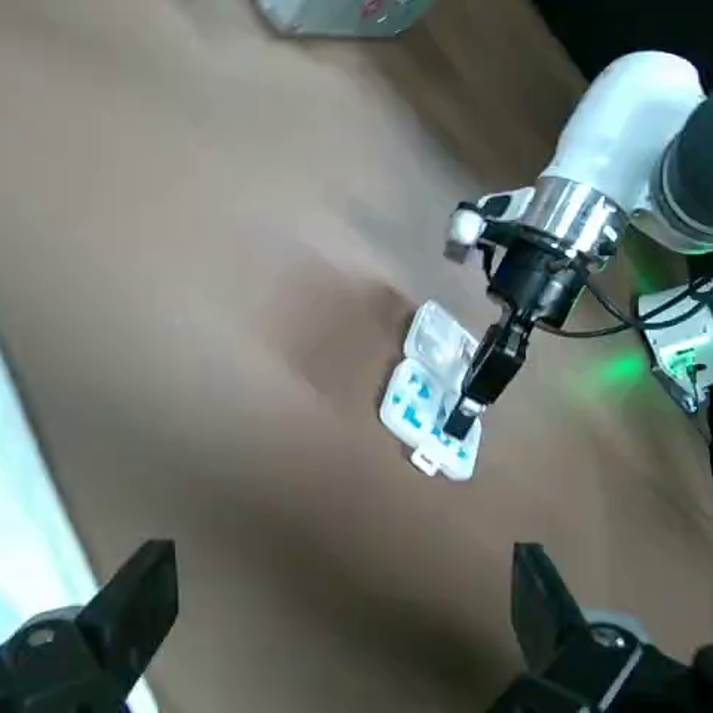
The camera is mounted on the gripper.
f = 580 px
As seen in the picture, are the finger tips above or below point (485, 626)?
above
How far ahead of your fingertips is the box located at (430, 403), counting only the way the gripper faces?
0.371 metres
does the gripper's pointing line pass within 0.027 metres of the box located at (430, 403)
no
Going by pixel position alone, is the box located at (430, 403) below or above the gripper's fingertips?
above
